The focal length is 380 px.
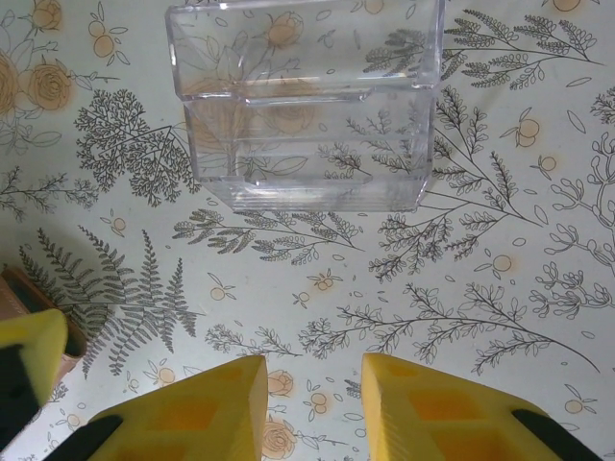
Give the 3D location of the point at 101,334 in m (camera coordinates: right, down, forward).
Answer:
(-0.135, 0.068, 0.241)

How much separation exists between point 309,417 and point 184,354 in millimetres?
87

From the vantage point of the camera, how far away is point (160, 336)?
0.770 feet

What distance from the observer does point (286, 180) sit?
0.207m

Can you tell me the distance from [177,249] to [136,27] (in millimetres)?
127

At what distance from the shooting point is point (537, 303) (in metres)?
0.198

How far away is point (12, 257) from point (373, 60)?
25.5cm

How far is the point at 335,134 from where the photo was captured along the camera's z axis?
200 millimetres

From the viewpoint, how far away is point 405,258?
20.5 cm

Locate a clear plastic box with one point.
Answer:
(306,106)

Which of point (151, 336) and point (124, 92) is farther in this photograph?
point (151, 336)

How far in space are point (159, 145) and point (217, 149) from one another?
0.036 meters

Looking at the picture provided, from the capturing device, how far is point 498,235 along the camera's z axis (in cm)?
19.6

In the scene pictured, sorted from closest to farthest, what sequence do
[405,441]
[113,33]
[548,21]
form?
1. [405,441]
2. [548,21]
3. [113,33]

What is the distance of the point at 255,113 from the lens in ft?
0.671

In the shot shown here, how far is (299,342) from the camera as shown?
0.726 ft

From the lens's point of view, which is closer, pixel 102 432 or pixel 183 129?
pixel 102 432

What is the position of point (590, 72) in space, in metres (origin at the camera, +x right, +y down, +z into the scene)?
(0.134, -0.076, 0.178)
